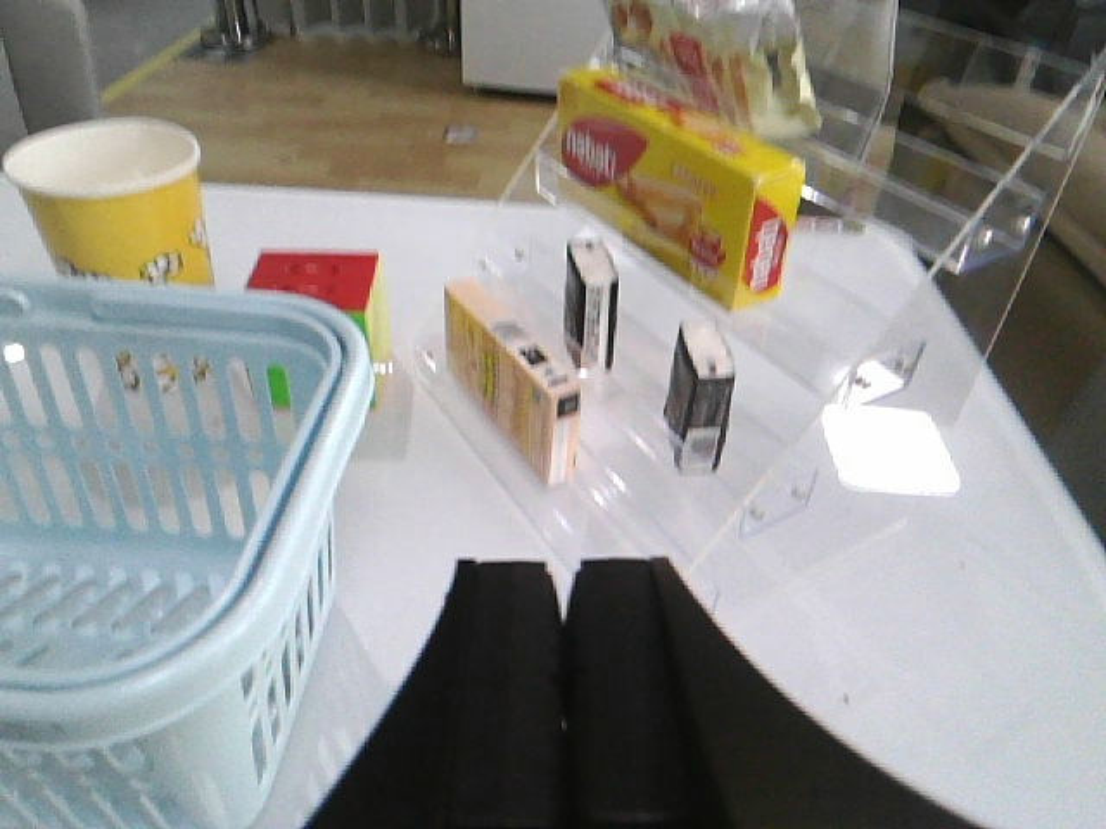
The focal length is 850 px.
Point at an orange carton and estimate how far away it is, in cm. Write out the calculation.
Position in the image: (704, 194)
Edges: (640, 244), (707, 115)
Size in pixels = √((707 - 640)² + (244 - 115)²) = 145 px
Physical size ≈ 8.8 cm
Distance = focal length × physical size / size in pixels = 850 × 8.8 / 145 = 51.6 cm
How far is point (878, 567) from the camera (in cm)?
54.6
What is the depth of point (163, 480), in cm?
49.4
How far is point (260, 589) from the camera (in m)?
0.282
